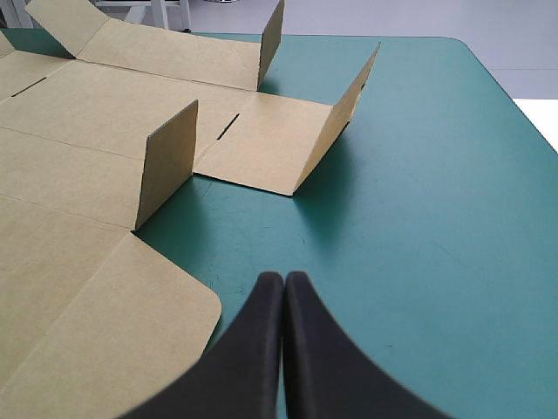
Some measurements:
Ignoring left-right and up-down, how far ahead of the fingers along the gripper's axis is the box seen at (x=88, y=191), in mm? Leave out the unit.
268
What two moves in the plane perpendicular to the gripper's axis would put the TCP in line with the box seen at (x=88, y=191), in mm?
left 176, down 69
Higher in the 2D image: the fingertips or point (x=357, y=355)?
the fingertips
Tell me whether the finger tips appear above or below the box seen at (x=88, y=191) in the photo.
below
